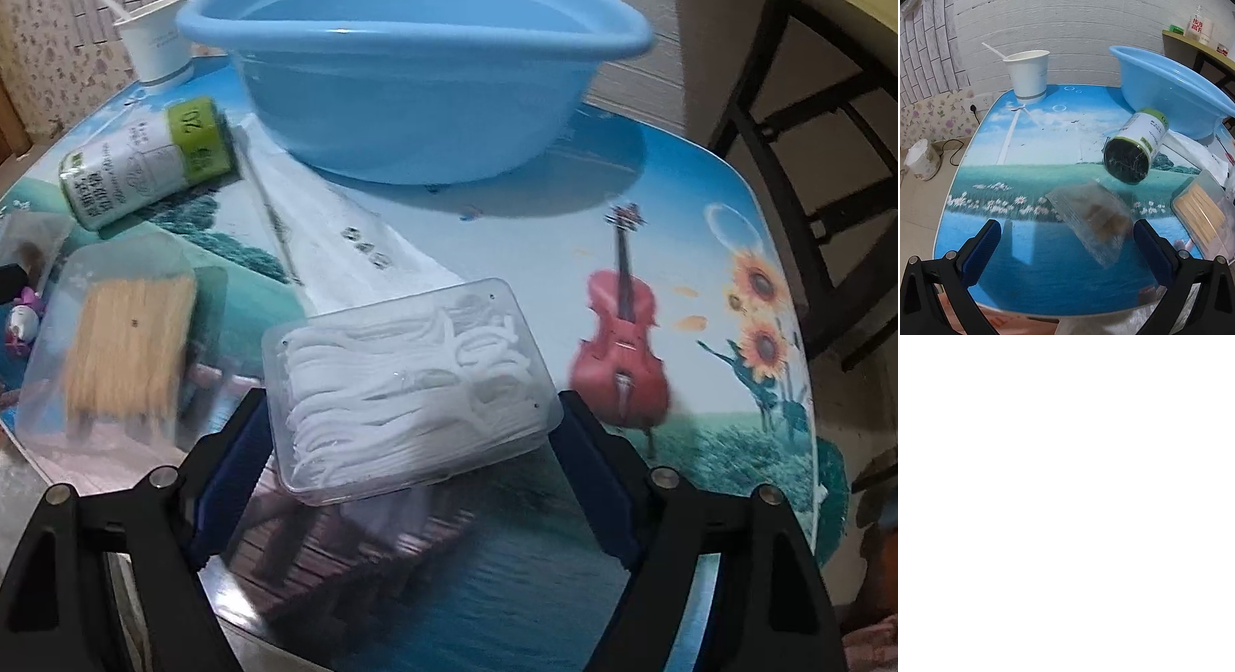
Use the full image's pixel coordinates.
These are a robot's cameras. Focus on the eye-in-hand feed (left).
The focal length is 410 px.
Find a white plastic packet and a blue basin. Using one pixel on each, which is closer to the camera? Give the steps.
White plastic packet: pixel (339, 239), depth ≈ 15.6 cm
Blue basin: pixel (412, 73), depth ≈ 12.5 cm
Depths: 12.5 < 15.6
Closer: blue basin
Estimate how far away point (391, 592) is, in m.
0.10
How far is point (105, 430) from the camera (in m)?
0.12
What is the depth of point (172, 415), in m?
0.12
